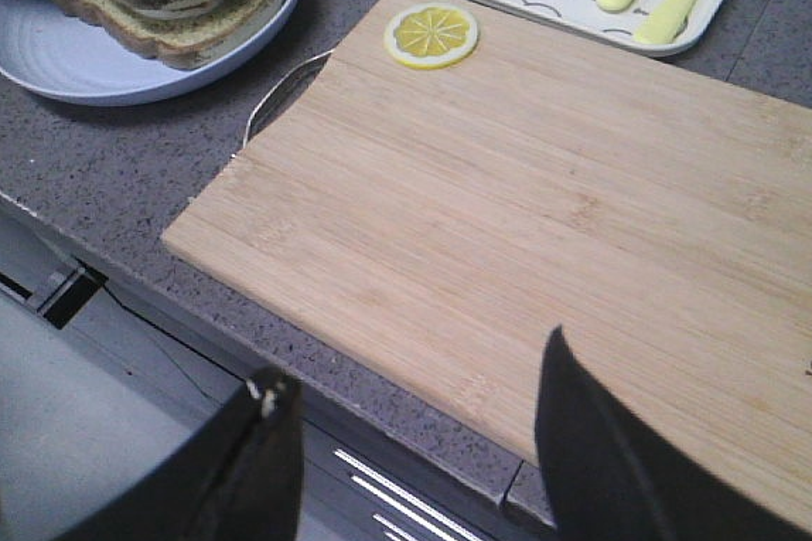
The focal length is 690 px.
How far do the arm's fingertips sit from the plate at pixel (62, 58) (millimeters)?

447 millimeters

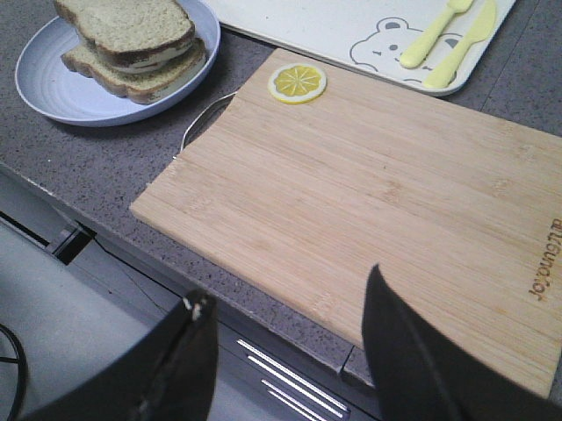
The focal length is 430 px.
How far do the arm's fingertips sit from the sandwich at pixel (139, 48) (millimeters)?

374 millimeters

